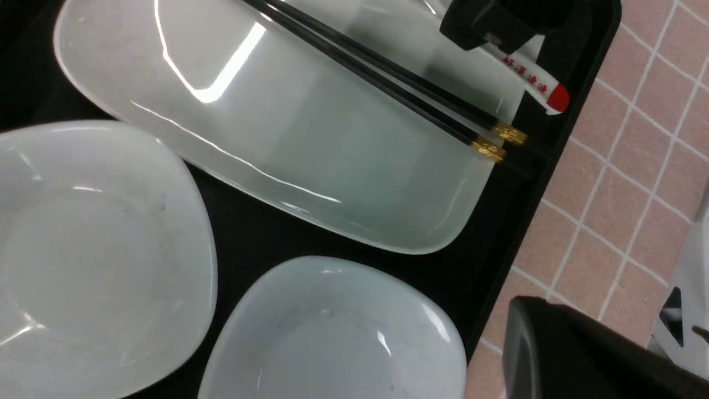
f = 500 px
the plate at (x=311, y=139) z distance from camera: 10.9 inches
which nearer point (x=662, y=101) or the chopsticks at (x=390, y=69): the chopsticks at (x=390, y=69)
point (x=380, y=340) depth: 10.6 inches
foreground pick, point (x=675, y=97) vs point (x=240, y=279): point (x=240, y=279)
the plate at (x=311, y=139) / the chopsticks at (x=390, y=69) distance: 2.4 inches
depth at point (x=126, y=309): 9.6 inches
point (x=89, y=21) depth estimate: 9.7 inches
